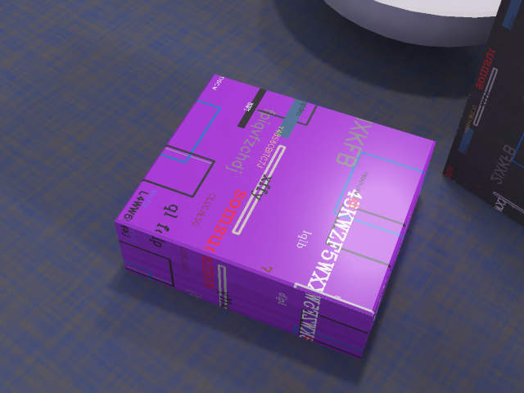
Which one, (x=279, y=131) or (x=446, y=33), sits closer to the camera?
(x=279, y=131)

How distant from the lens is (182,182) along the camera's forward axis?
0.769ft

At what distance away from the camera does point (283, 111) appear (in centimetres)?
25.5

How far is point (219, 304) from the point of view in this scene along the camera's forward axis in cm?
23.9

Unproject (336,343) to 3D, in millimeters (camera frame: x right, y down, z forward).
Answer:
(24, 46, 227)

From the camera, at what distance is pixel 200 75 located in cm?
31.0

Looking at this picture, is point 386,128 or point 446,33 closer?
point 386,128

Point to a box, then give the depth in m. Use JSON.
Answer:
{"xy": [277, 212], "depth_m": 0.228}

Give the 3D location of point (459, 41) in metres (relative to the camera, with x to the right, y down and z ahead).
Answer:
(0.080, -0.063, 0.290)

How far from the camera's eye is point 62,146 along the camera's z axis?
0.930 ft

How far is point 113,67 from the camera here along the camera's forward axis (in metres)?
0.312

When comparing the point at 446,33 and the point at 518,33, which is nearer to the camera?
the point at 518,33

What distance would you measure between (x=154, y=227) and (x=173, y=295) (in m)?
0.031

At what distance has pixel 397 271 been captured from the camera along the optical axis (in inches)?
9.87

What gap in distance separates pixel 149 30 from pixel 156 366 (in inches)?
6.50

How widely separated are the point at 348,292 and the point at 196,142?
75 millimetres

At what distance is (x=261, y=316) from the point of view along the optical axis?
233mm

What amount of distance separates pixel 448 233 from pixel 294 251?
72mm
